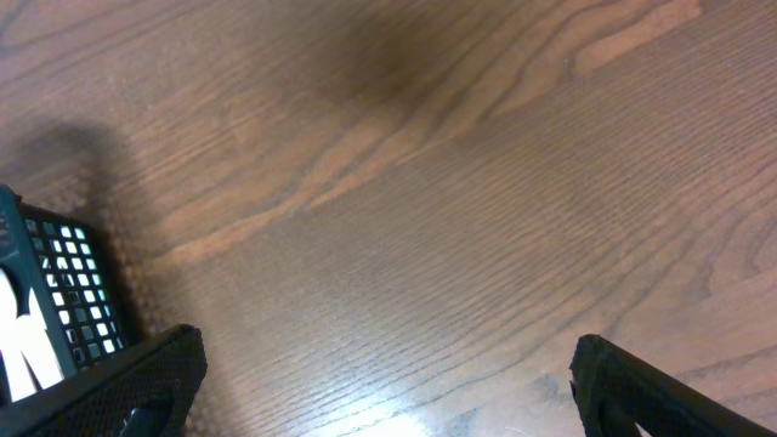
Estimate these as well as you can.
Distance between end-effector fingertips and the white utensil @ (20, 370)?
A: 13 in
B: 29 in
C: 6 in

A: 13 in

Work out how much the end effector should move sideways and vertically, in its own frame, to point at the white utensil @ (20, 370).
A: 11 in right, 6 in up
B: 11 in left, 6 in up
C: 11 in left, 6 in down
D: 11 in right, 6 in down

C: 11 in left, 6 in down

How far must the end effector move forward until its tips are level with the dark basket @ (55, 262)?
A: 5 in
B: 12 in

A: 5 in

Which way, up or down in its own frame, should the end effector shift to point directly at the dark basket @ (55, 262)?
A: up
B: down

B: down

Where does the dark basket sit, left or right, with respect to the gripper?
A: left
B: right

A: left

